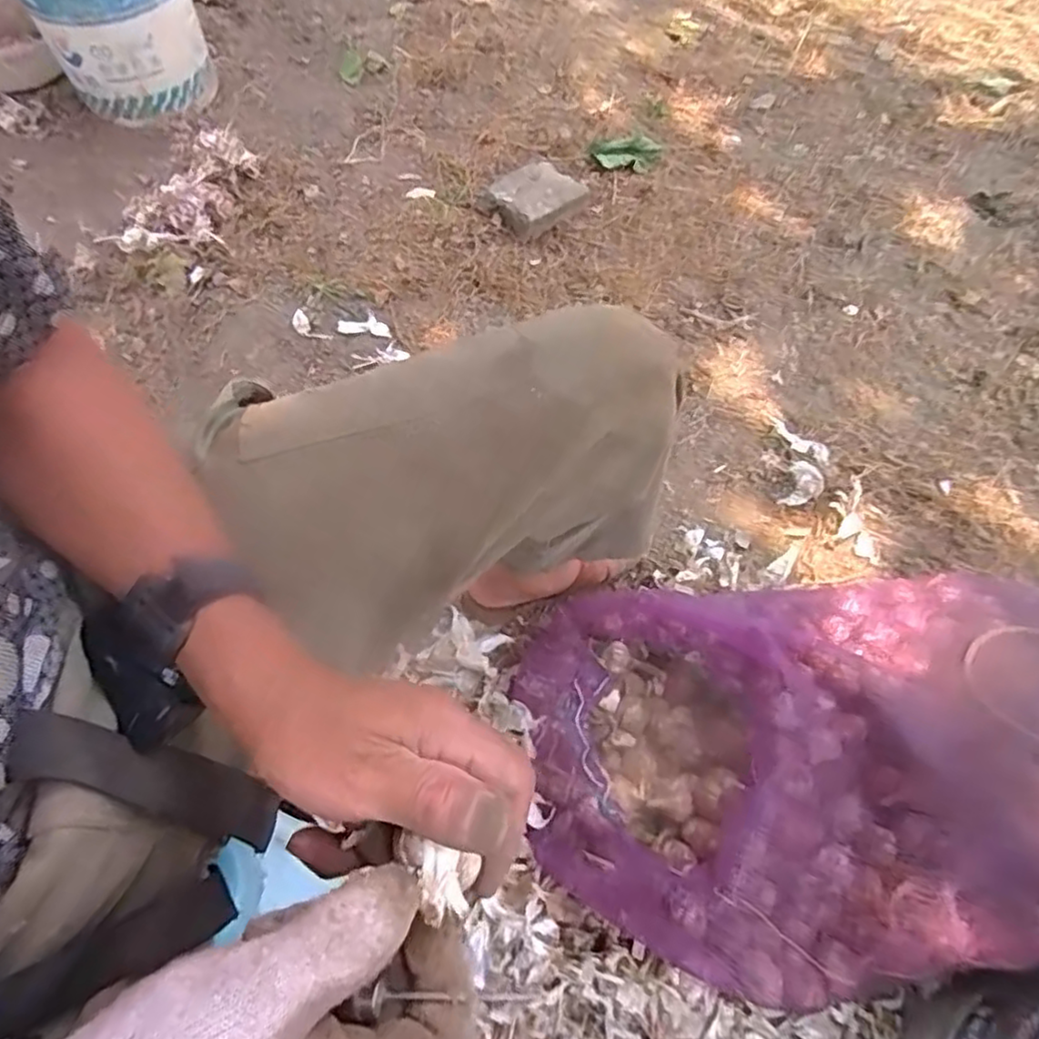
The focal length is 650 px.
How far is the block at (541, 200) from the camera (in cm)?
120.2
